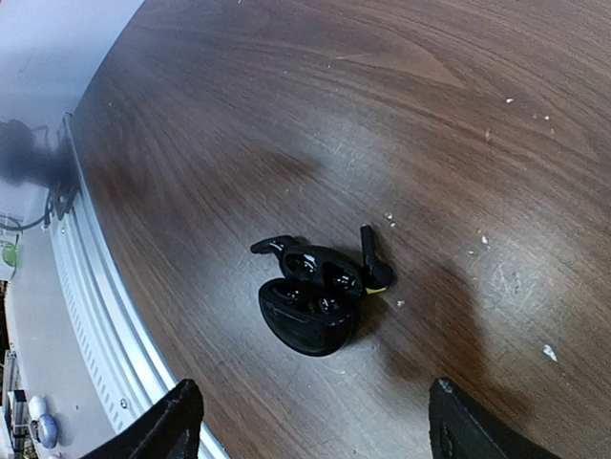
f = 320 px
* **the point at (158, 425) vs the point at (204, 90) closest:** the point at (158, 425)
* **farther-by the point at (207, 139) vs the point at (450, 154):** 9 centimeters
* **measured depth of the point at (526, 170):** 13 centimeters
* **camera-to-point at (342, 320) distance:** 14 centimeters
* **camera range to the point at (529, 146):** 13 centimeters
* **direct distance the point at (450, 154)–the point at (207, 139):** 18 centimeters
* **distance the point at (342, 320) to the point at (526, 170):** 11 centimeters
